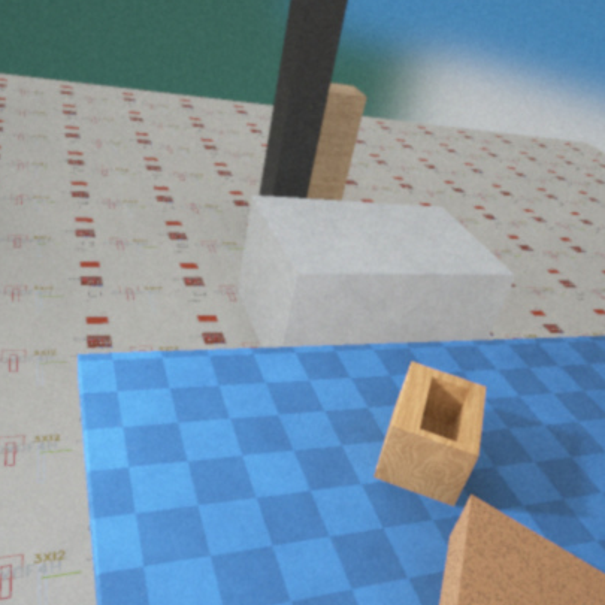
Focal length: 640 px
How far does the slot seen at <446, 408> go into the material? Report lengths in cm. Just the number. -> 4.7
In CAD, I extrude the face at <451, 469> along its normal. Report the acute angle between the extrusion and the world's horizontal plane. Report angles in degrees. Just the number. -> 0
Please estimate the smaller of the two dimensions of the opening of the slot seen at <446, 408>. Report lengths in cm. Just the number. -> 3.7
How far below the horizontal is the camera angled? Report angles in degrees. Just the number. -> 31
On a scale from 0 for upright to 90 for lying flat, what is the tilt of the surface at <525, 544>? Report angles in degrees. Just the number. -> 76
